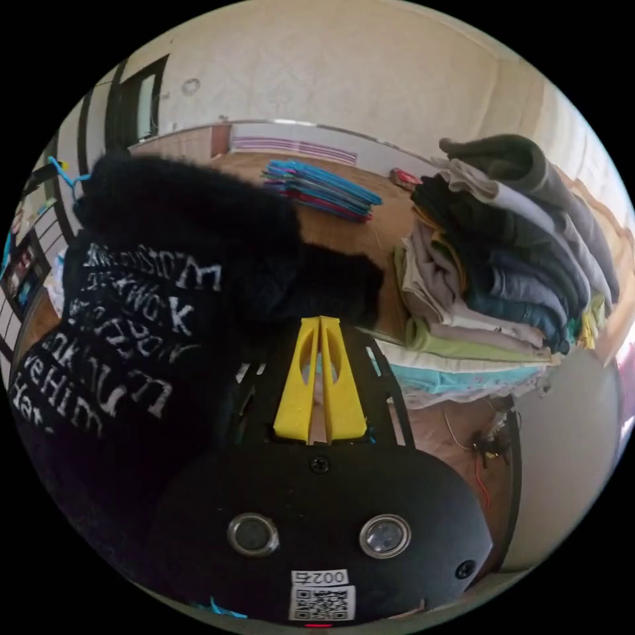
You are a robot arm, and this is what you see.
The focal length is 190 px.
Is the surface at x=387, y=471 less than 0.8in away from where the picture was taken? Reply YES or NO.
NO
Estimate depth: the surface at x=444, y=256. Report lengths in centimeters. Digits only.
25.7
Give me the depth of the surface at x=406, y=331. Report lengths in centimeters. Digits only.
32.5
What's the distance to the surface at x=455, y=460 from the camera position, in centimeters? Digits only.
68.7
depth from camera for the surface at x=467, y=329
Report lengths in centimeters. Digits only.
27.8
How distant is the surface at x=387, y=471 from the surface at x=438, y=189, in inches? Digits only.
16.2
